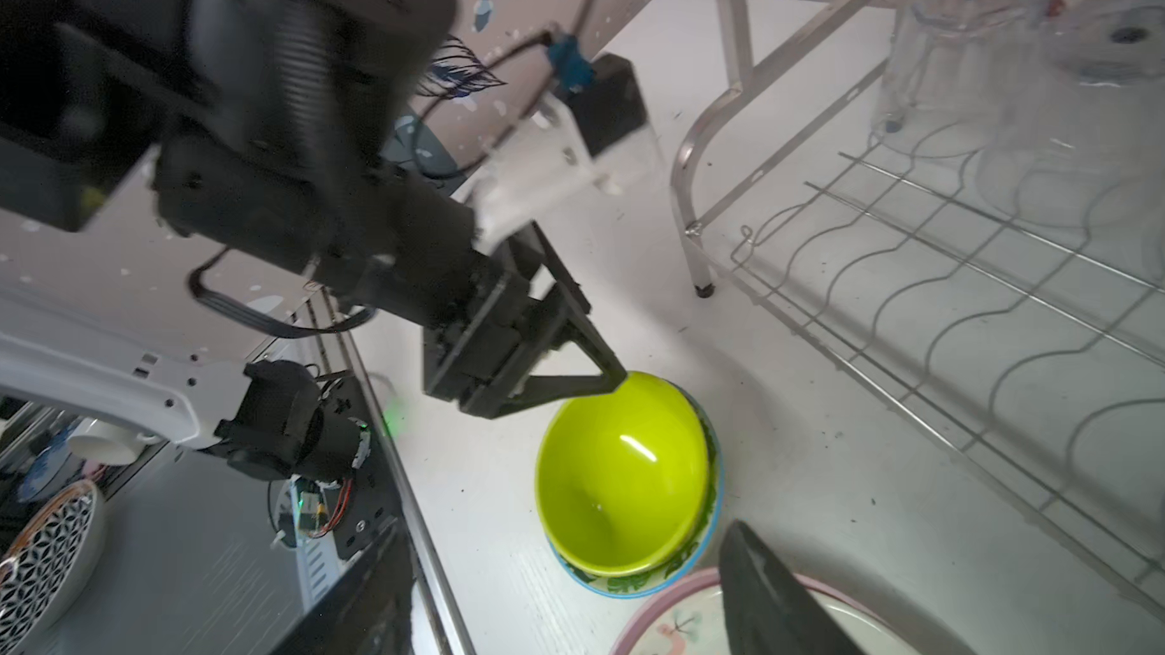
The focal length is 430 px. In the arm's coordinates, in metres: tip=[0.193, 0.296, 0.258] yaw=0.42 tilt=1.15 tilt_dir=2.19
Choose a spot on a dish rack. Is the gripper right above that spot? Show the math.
Dish rack: pixel (1005, 328)
Spot straight below the gripper: (704, 603)
Offset right in the image ≈ 0.221 m
Offset up in the image ≈ 0.140 m
Image right, in the arm's axes = (cos(yaw), sin(yaw)) = (cos(0.42), sin(0.42)) = (0.913, 0.408)
Image up, in the arm's axes = (-sin(yaw), cos(yaw)) = (-0.408, 0.913)
Move = offset right × image right + offset up × image up = 0.221 × (0.913, 0.408) + 0.140 × (-0.408, 0.913) = (0.145, 0.218) m
Target = tip + move = (0.193, 0.296) + (0.145, 0.218) = (0.338, 0.514) m
Distance to move = √(0.145² + 0.218²) = 0.262 m
Lined up (within 0.02 m)? 0.262 ≥ 0.02, so no
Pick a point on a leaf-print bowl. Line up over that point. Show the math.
Leaf-print bowl: pixel (644, 583)
Spot straight below the gripper: (704, 603)
Offset right in the image ≈ -0.021 m
Offset up in the image ≈ 0.006 m
Image right, in the arm's axes = (cos(yaw), sin(yaw)) = (cos(0.42), sin(0.42)) = (0.913, 0.408)
Image up, in the arm's axes = (-sin(yaw), cos(yaw)) = (-0.408, 0.913)
Move = offset right × image right + offset up × image up = -0.021 × (0.913, 0.408) + 0.006 × (-0.408, 0.913) = (-0.022, -0.003) m
Target = tip + move = (0.193, 0.296) + (-0.022, -0.003) = (0.171, 0.293) m
Distance to move = √((-0.022)² + (-0.003)²) = 0.022 m
Lined up before the move (within 0.02 m)? 0.022 ≥ 0.02, so no
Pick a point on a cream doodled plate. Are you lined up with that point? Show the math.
Cream doodled plate: pixel (669, 649)
Spot straight below the gripper: (704, 603)
Offset right in the image ≈ -0.024 m
Offset up in the image ≈ -0.020 m
Image right, in the arm's axes = (cos(yaw), sin(yaw)) = (cos(0.42), sin(0.42)) = (0.913, 0.408)
Image up, in the arm's axes = (-sin(yaw), cos(yaw)) = (-0.408, 0.913)
Move = offset right × image right + offset up × image up = -0.024 × (0.913, 0.408) + (-0.020) × (-0.408, 0.913) = (-0.014, -0.028) m
Target = tip + move = (0.193, 0.296) + (-0.014, -0.028) = (0.179, 0.268) m
Distance to move = √((-0.014)² + (-0.028)²) = 0.031 m
Lined up (within 0.02 m)? 0.031 ≥ 0.02, so no
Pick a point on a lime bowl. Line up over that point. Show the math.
Lime bowl: pixel (622, 464)
Spot straight below the gripper: (704, 603)
Offset right in the image ≈ -0.038 m
Offset up in the image ≈ 0.075 m
Image right, in the arm's axes = (cos(yaw), sin(yaw)) = (cos(0.42), sin(0.42)) = (0.913, 0.408)
Image up, in the arm's axes = (-sin(yaw), cos(yaw)) = (-0.408, 0.913)
Move = offset right × image right + offset up × image up = -0.038 × (0.913, 0.408) + 0.075 × (-0.408, 0.913) = (-0.065, 0.053) m
Target = tip + move = (0.193, 0.296) + (-0.065, 0.053) = (0.128, 0.349) m
Distance to move = √((-0.065)² + 0.053²) = 0.084 m
Lined up before the move (within 0.02 m)? 0.084 ≥ 0.02, so no
